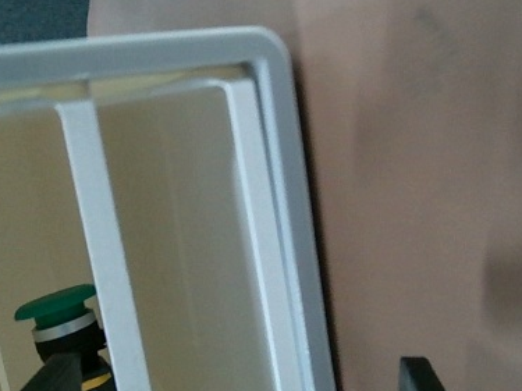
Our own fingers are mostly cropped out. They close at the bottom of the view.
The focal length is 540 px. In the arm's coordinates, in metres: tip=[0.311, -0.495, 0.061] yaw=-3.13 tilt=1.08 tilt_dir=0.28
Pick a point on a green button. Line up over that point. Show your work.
Green button: at (57, 308)
Spot straight below the gripper: (407, 323)
Error right in the image: about -0.119 m
Error up in the image: about -0.024 m (as if seen from straight overhead; perspective puts the point's pixel above the landing spot)
Image right, in the arm's axes = (cos(yaw), sin(yaw)) = (cos(-3.13), sin(-3.13)) = (-1.000, -0.012)
Image up, in the arm's axes = (-sin(yaw), cos(yaw)) = (0.012, -1.000)
Move = error right * image right + error up * image up = -0.119 * (-1.000, -0.012) + (-0.024) * (0.012, -1.000) = (0.119, 0.025) m
New position = tip + move = (0.311, -0.495) + (0.119, 0.025) = (0.430, -0.470) m
Distance to move = sqrt(0.119^2 + 0.025^2) = 0.122 m
Already lined up (within 0.02 m)? 0.122 >= 0.02, so no
